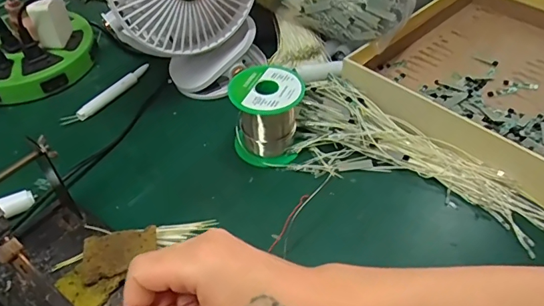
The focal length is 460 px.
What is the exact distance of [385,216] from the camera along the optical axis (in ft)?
1.337

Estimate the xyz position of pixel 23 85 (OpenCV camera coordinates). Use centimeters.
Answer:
(-28.3, -7.7, 52.0)

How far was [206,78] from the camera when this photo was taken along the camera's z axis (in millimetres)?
526

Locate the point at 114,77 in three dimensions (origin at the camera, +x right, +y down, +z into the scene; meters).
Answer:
(-0.189, -0.091, 0.548)

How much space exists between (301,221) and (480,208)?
0.516ft

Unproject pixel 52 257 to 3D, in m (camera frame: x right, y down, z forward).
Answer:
(-0.177, 0.084, 0.368)

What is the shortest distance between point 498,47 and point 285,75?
1.121 ft

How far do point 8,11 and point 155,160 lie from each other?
0.908 feet

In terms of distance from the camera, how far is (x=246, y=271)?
0.822 ft

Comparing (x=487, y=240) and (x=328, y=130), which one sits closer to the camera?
(x=487, y=240)

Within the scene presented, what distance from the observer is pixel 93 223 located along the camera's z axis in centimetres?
38.9

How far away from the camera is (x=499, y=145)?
15.62 inches

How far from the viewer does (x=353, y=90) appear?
0.491 m

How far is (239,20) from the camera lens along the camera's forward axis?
49.2cm

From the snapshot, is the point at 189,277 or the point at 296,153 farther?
the point at 296,153

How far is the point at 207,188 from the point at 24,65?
287mm

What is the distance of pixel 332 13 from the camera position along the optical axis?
0.516m

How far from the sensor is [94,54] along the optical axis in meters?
0.585

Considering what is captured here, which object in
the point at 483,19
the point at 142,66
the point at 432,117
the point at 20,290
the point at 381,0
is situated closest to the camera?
the point at 20,290

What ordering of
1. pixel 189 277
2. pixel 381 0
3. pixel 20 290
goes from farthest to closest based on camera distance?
pixel 381 0 > pixel 20 290 > pixel 189 277

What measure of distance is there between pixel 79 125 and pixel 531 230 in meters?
0.452

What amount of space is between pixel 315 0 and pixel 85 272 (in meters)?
0.371

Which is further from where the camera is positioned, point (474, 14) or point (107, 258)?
point (474, 14)
